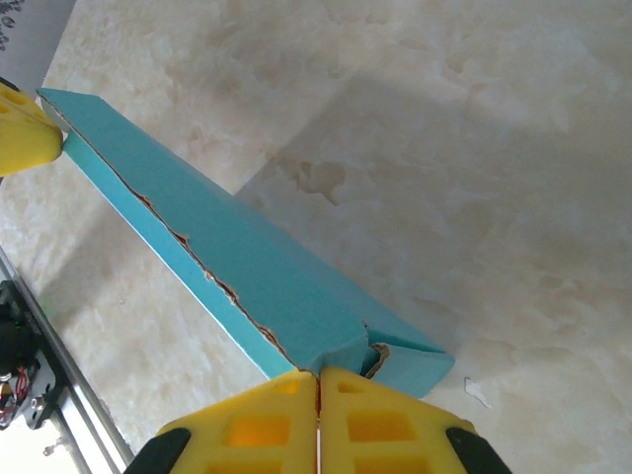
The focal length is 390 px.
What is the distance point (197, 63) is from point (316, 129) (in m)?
0.167

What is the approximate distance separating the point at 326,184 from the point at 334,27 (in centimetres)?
12.2

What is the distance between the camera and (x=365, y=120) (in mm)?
261

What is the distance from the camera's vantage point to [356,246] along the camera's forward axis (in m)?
0.249

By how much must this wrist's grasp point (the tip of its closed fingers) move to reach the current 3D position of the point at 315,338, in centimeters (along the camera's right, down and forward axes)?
(-0.1, -0.9, 1.0)

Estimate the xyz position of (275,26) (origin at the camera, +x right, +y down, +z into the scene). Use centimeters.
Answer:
(-3.4, -17.9, 32.1)

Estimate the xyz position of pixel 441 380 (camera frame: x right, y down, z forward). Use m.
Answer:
(0.067, 0.075, 0.208)

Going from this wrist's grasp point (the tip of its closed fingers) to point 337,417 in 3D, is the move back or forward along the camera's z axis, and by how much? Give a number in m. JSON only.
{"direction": "back", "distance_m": 0.026}

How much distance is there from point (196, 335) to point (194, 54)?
0.865ft

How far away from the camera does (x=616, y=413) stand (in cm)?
17.0

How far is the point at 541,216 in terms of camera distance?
0.197m

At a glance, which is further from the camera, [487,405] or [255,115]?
[255,115]

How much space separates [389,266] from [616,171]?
0.122m

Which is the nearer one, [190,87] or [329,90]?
[329,90]

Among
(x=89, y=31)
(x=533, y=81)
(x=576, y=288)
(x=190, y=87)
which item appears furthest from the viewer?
(x=89, y=31)

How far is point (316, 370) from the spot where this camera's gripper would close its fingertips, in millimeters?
5

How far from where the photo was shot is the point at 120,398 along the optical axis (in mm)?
346

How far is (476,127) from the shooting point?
22.1cm

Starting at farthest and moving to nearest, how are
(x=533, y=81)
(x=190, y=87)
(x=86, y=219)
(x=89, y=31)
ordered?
1. (x=89, y=31)
2. (x=86, y=219)
3. (x=190, y=87)
4. (x=533, y=81)

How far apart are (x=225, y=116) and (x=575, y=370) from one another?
30.4 cm

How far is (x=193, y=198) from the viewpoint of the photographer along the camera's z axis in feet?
0.504

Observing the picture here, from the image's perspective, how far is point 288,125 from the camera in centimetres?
29.5

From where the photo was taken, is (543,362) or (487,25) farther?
(487,25)

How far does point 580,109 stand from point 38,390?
52.7 centimetres

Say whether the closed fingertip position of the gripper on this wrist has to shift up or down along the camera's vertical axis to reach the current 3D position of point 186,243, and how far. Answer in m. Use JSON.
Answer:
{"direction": "up", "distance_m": 0.035}

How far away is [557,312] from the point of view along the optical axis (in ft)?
0.613

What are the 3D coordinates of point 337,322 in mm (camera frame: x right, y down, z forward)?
(6, 23, 111)
